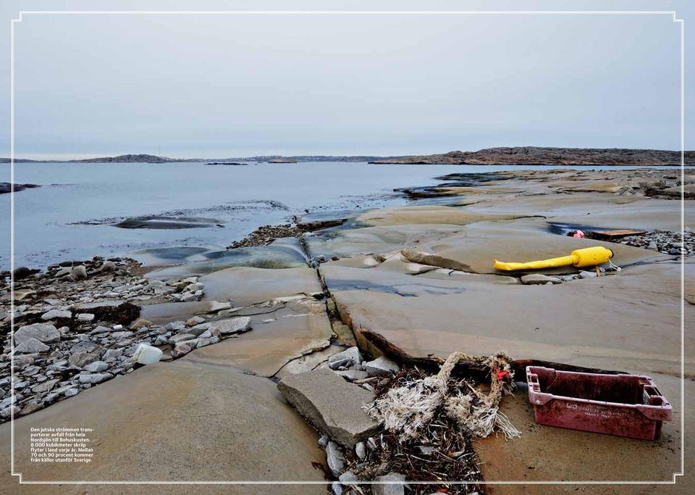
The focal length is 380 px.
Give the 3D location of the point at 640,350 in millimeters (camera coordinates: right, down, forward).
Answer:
(2646, 929, 3453)

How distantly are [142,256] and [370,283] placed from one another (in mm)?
7711

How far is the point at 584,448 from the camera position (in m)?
2.29

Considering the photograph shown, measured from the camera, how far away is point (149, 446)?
7.92 ft

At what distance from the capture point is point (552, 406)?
242cm

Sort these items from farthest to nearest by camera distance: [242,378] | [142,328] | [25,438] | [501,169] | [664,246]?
1. [501,169]
2. [664,246]
3. [142,328]
4. [242,378]
5. [25,438]

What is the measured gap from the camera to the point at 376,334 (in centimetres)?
388

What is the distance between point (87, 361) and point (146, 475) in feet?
8.69

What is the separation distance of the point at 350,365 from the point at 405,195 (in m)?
25.8

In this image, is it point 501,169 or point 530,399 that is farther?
point 501,169

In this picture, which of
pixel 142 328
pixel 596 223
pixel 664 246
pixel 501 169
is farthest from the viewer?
pixel 501 169

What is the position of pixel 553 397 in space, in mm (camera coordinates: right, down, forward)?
(1282, 933, 2379)

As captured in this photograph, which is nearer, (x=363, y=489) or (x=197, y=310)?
(x=363, y=489)

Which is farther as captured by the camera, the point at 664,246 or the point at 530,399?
the point at 664,246

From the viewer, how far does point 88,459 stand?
236 cm

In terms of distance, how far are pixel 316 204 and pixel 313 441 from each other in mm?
22493

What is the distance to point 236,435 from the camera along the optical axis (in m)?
2.62

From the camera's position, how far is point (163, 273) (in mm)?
8812

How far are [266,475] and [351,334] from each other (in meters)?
2.42

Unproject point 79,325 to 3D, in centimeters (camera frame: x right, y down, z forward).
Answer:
(-384, 112, 547)

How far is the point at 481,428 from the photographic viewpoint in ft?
8.31

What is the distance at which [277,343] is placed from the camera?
453 cm

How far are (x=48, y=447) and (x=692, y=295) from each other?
6.80m
